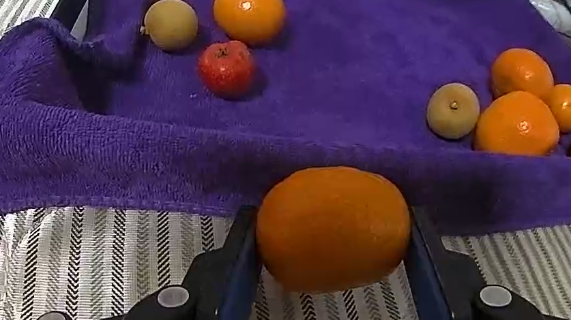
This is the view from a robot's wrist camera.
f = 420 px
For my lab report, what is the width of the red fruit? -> About 2.4 cm.
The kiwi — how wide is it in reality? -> About 2.6 cm.
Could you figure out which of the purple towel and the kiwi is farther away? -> The purple towel.
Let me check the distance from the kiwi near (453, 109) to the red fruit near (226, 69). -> About 10.7 cm.
